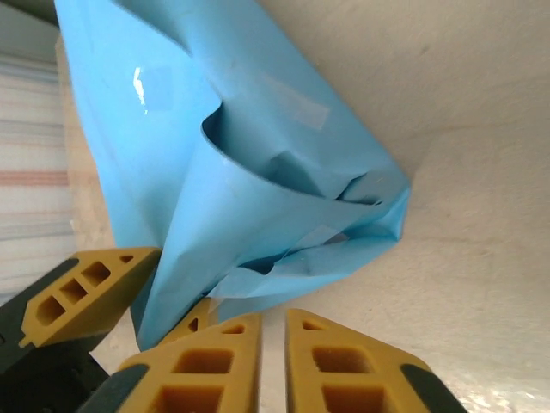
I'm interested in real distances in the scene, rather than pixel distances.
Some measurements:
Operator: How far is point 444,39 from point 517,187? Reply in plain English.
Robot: roughly 2.5 inches
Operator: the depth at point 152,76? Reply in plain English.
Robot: Point 152,76 sits about 5.5 inches away.
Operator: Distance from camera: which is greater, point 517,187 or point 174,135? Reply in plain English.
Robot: My answer is point 174,135.
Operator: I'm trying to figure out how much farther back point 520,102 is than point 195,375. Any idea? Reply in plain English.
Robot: 2.2 inches behind.
